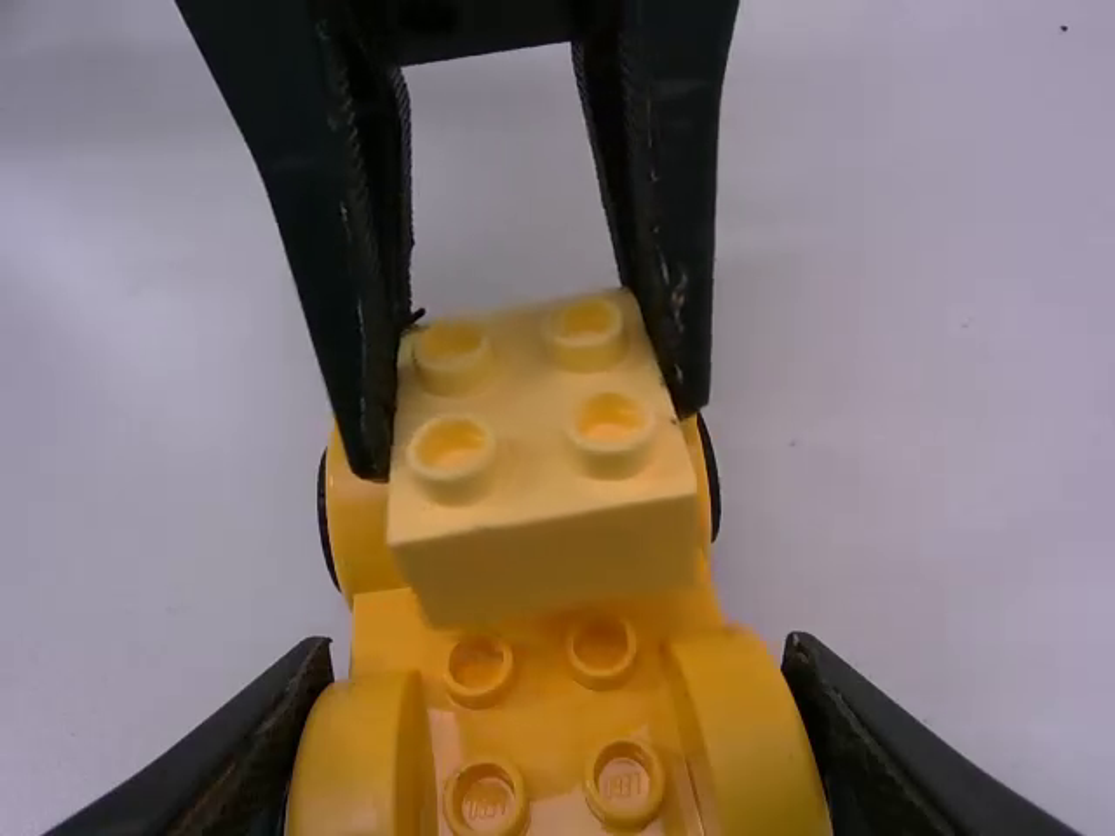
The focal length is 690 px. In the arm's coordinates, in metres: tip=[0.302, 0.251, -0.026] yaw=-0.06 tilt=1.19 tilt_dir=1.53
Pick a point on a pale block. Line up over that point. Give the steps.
Pale block: pixel (542, 546)
Spot straight below the gripper: (564, 676)
Offset right in the image ≈ -0.001 m
Offset up in the image ≈ 0.002 m
Image right, in the arm's axes = (cos(yaw), sin(yaw)) = (cos(-0.06), sin(-0.06)) = (0.998, -0.060)
Image up, in the arm's axes = (-sin(yaw), cos(yaw)) = (0.060, 0.998)
Move = offset right × image right + offset up × image up = -0.001 × (0.998, -0.060) + 0.002 × (0.060, 0.998) = (-0.001, 0.002) m
Target = tip + move = (0.302, 0.251) + (-0.001, 0.002) = (0.301, 0.253) m
Length of the move = √((-0.001)² + 0.002²) = 0.002 m
Already lined up (within 0.02 m)? 0.002 < 0.02, so yes
